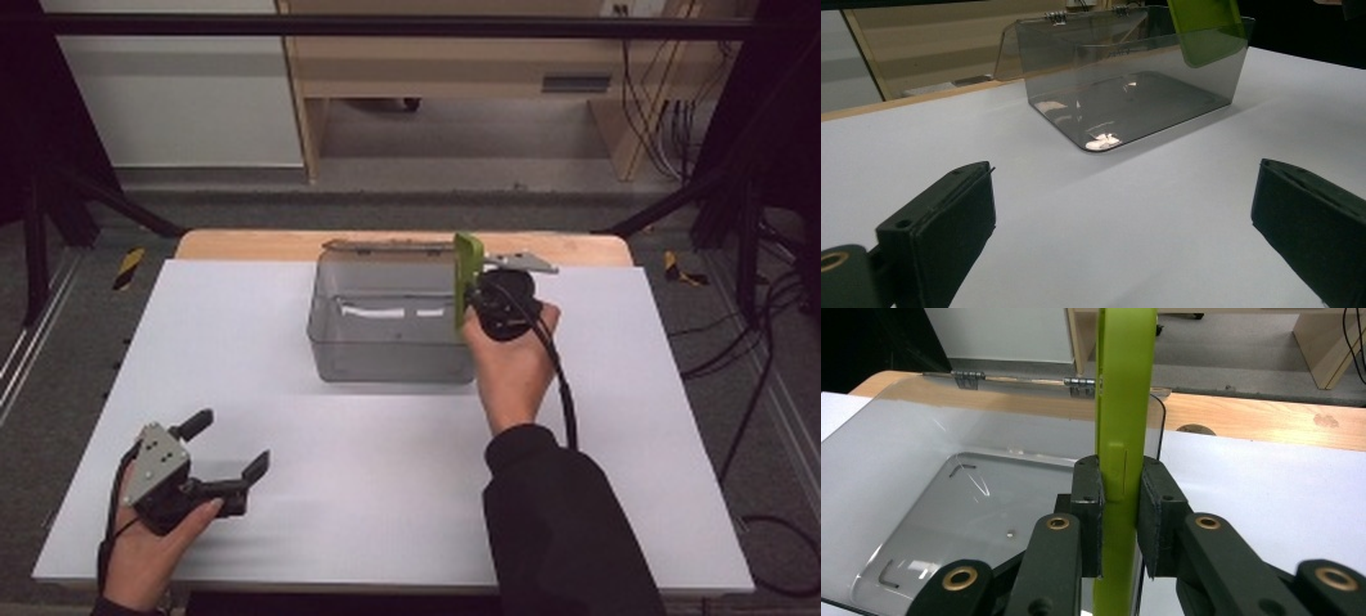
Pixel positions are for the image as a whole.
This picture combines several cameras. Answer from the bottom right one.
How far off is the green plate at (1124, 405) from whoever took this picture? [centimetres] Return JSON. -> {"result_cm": 8.4}
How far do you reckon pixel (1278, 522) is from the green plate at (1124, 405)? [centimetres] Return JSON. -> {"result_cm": 21.5}
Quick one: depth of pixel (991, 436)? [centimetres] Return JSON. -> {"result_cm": 32.8}
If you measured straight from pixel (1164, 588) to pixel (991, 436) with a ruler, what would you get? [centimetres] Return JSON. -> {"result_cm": 24.5}
